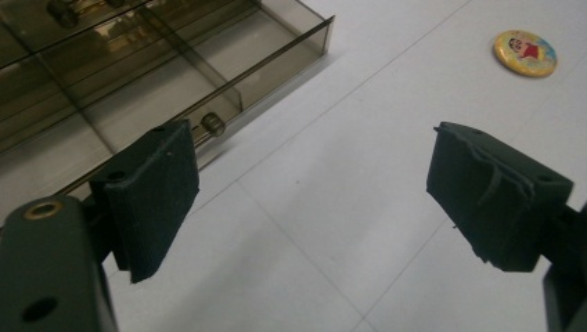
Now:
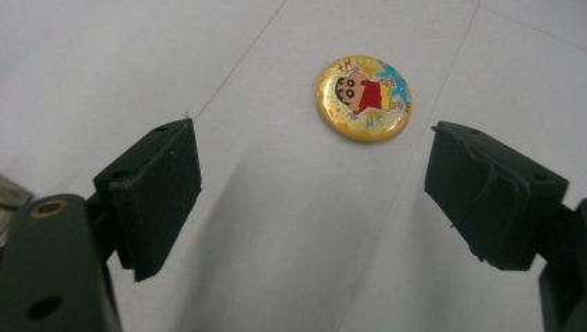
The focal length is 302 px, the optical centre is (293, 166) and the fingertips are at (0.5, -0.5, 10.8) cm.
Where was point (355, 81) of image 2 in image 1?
[522, 42]
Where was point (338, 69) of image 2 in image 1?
[511, 34]
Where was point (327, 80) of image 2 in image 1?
[503, 38]
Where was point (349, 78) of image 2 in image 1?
[518, 39]
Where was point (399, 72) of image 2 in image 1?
[550, 44]
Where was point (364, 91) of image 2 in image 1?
[527, 48]
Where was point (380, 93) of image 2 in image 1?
[537, 51]
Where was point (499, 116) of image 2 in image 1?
out of view
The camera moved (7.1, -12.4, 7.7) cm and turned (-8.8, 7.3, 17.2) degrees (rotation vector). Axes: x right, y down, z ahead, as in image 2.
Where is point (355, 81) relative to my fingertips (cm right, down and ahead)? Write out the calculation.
In image 1: (522, 42)
Lens distortion: small
Without the rotation = (522, 42) rotated by (8.8, -7.3, -17.2) degrees = (432, -63)
Parallax in y = -63 − 81 = -144 px
Pixels from centre = -63 − 166 = -229 px
Depth = (focal length × move down − pixels from centre × move ahead) ÷ parallax = (302 × (-12.4) − (-229) × 7.7) ÷ (-144) = (-3744.8 − (-1763.3)) ÷ (-144) = -1981.5 ÷ (-144) = 13.8 cm
Right of the camera = (x − centre x) × depth ÷ focal length = (355 − 293) × 13.8 ÷ 302 = 2.8 cm
Down from the camera = (y − centre y) × depth ÷ focal length = (81 − 166) × 13.8 ÷ 302 = -3.9 cm
Offset = (right, down, depth) − fingertips = (2.8, -3.9, 13.8) − (0.5, -0.5, 10.8) = (2.3, -3.4, 3.0) cm
Between the fingers? no
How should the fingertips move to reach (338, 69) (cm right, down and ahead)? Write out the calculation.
In image 1: (511, 34)
Lens distortion: small
Without the rotation = (511, 34) rotated by (8.8, -7.3, -17.2) degrees = (420, -69)
Parallax in y = -69 − 69 = -138 px
Pixels from centre = -69 − 166 = -235 px
Depth = (focal length × move down − pixels from centre × move ahead) ÷ parallax = (302 × (-12.4) − (-235) × 7.7) ÷ (-138) = (-3744.8 − (-1809.5)) ÷ (-138) = -1935.3 ÷ (-138) = 14.0 cm
Right of the camera = (x − centre x) × depth ÷ focal length = (338 − 293) × 14.0 ÷ 302 = 2.1 cm
Down from the camera = (y − centre y) × depth ÷ focal length = (69 − 166) × 14.0 ÷ 302 = -4.5 cm
Offset = (right, down, depth) − fingertips = (2.1, -4.5, 14.0) − (0.5, -0.5, 10.8) = (1.6, -4.0, 3.2) cm
Between the fingers? no
